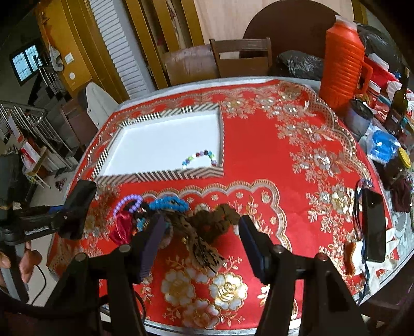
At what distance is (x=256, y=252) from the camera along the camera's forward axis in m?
0.07

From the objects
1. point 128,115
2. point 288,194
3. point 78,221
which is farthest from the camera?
point 128,115

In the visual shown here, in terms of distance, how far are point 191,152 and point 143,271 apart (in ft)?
1.01

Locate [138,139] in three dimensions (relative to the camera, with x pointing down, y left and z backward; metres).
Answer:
(-0.107, 0.182, -0.434)

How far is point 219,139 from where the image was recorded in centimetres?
36.2

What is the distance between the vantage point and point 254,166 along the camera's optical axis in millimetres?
303

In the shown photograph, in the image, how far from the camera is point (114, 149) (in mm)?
429

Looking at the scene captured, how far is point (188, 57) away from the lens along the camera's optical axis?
83.4cm

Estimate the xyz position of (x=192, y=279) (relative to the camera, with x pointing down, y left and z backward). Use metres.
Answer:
(0.156, 0.011, -0.205)

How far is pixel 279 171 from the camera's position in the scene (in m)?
0.28

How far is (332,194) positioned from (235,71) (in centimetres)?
92.2

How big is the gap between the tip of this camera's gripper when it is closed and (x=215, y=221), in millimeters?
113

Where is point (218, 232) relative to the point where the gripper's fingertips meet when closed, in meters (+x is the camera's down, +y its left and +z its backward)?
(0.046, -0.026, -0.093)

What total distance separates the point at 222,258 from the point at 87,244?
29.5 centimetres

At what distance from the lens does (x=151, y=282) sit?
209 millimetres

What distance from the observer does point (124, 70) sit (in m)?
0.92

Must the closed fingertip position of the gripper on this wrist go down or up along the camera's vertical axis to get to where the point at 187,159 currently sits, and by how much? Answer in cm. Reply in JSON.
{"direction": "up", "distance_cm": 7.3}

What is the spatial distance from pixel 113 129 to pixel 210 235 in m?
0.54

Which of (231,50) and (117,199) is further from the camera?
(231,50)

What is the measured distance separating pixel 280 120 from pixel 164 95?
0.48 m

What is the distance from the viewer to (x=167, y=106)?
0.52 metres

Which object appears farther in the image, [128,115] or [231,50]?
[231,50]

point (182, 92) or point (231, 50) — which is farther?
point (231, 50)

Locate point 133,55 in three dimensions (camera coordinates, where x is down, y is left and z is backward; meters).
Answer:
(-0.892, 0.491, -0.832)

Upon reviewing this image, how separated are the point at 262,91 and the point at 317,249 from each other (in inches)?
20.54

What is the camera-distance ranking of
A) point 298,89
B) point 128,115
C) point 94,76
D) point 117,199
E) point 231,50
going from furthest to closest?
point 94,76 → point 231,50 → point 128,115 → point 298,89 → point 117,199

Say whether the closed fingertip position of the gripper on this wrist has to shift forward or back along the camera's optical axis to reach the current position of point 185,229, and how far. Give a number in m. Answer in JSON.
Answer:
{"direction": "forward", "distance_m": 0.109}
